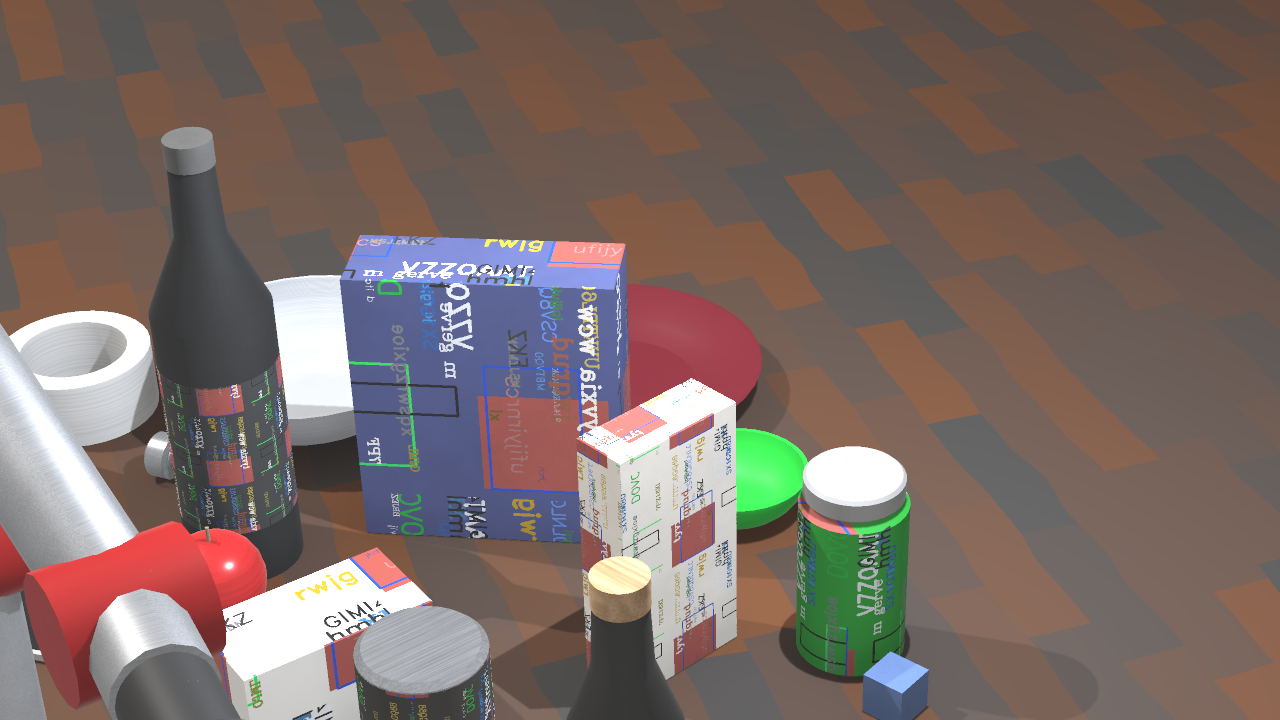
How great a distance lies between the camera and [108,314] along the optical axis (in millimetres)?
1683

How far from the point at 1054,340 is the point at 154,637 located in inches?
35.08

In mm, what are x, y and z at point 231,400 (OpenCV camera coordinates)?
(-250, 25, 1407)

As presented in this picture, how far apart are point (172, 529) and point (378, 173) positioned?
94.1 cm

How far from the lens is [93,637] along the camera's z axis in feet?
3.348

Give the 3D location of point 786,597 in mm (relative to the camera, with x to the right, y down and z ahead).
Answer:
(93, 150, 1454)

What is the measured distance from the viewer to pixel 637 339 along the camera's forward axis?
1718 mm

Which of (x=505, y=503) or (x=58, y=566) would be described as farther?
(x=505, y=503)

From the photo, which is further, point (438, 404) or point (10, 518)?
point (438, 404)

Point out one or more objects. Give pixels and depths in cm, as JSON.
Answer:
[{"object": "bottle", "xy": [221, 369], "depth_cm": 139.5}]

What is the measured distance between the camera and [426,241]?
146.0 centimetres

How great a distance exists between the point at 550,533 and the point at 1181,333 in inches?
20.67

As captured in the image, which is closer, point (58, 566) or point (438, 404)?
point (58, 566)

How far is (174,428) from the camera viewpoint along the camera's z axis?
1429 mm

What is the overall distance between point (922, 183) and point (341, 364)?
0.537m

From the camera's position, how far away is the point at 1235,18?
220.5 centimetres

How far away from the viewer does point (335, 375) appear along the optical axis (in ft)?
5.532

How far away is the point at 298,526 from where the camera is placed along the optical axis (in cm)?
149.6
